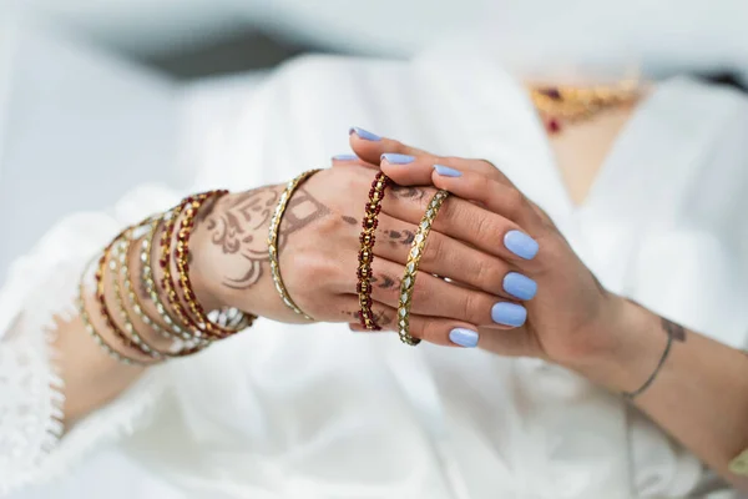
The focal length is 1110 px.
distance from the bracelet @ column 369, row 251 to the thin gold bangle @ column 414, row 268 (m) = 0.022
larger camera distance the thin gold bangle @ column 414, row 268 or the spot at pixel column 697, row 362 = spot at pixel column 697, row 362
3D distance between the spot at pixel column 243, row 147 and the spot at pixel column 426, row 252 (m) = 0.246
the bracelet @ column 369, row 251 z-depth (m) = 0.477
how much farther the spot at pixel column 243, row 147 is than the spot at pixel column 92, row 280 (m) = 0.126
